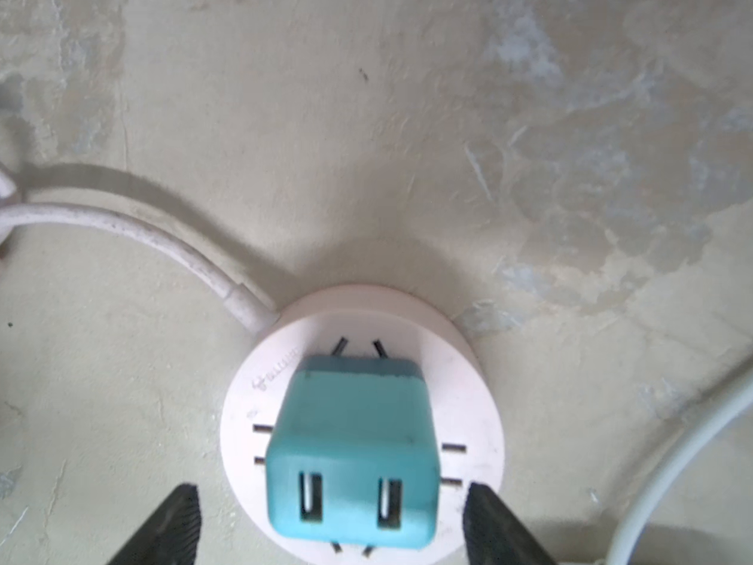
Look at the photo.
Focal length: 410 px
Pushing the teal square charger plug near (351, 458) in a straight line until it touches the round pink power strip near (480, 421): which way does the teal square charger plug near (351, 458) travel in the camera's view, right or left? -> right
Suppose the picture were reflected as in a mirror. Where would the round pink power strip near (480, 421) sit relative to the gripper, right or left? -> left
